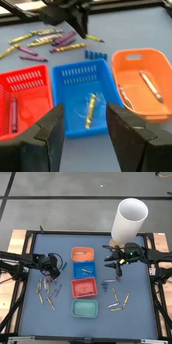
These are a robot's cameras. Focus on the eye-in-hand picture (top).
1. Determine the left-right offset of the red tray near column 16, row 103 from the fingertips.
Left by 13.1 cm
2. From this vantage point, how far off is the red tray near column 16, row 103?
About 34.0 cm
3. Tell me the sideways distance I'd have to cover to line up with the yellow crayon near column 90, row 109.
Right by 2.8 cm
4. Is the orange tray near column 166, row 81 further left than the gripper is?
No
5. How far past the fingertips, in the pointing direction, is the yellow crayon near column 90, row 109?
About 17.7 cm
6. Question for the scene: gripper goes 28 cm ahead in its facing direction — is the orange tray near column 166, row 81 still beyond it?
No
